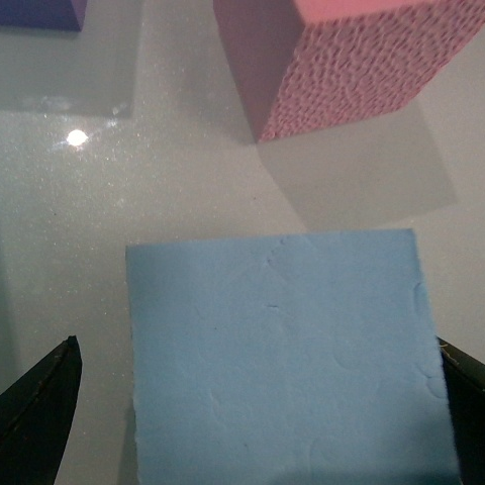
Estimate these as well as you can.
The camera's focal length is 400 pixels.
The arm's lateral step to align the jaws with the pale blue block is 0.7 centimetres to the right.
